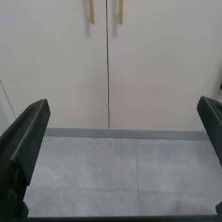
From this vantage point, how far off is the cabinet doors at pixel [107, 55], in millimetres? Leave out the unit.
683
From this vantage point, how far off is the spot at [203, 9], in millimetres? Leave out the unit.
573
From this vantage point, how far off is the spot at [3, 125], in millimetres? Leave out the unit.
860
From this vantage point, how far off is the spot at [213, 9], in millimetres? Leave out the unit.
571
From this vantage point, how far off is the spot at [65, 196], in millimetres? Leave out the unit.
800
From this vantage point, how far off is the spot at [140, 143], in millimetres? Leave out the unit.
1019
